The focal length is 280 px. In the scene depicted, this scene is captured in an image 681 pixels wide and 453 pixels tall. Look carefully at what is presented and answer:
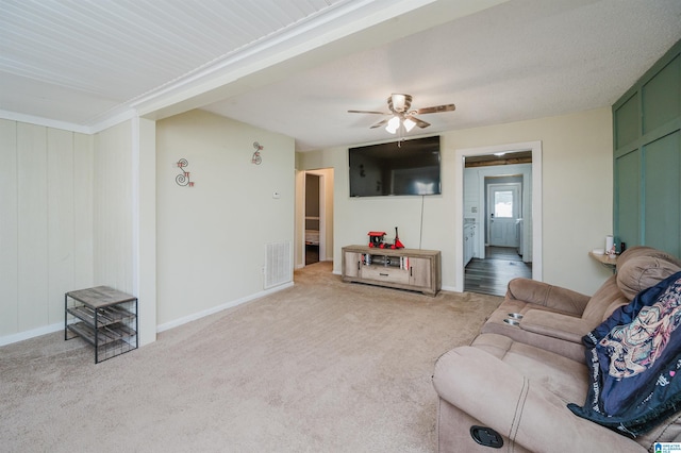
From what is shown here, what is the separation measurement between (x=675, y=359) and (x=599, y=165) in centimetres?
344

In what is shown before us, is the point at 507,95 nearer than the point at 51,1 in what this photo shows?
No

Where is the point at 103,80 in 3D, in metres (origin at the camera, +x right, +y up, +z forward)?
(-1.74, 1.07, 2.08)

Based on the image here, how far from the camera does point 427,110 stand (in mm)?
2660

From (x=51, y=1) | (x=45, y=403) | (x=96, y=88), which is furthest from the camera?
(x=96, y=88)

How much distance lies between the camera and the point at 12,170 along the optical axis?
2.64m

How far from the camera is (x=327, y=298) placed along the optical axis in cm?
394

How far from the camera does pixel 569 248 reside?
3.57 metres

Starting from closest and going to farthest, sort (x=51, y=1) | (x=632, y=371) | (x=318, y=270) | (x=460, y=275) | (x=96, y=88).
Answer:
(x=632, y=371) < (x=51, y=1) < (x=96, y=88) < (x=460, y=275) < (x=318, y=270)

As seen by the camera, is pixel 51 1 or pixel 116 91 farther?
pixel 116 91

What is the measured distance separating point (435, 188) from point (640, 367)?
3.45 m

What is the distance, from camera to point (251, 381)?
6.68ft

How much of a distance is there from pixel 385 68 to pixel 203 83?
140cm

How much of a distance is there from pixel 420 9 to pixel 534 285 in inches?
87.4

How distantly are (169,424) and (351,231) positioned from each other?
3.90 metres

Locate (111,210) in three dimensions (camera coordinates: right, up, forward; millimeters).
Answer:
(-2324, 167, 2867)

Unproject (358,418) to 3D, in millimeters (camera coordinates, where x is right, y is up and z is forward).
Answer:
(104, -1133, 1669)

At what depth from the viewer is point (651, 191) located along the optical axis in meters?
2.36

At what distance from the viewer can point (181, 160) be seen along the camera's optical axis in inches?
119

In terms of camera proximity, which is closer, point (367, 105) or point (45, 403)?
point (45, 403)

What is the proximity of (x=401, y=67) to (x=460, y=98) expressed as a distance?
1025mm

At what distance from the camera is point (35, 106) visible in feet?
8.29

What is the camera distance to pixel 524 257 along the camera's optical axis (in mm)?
6922
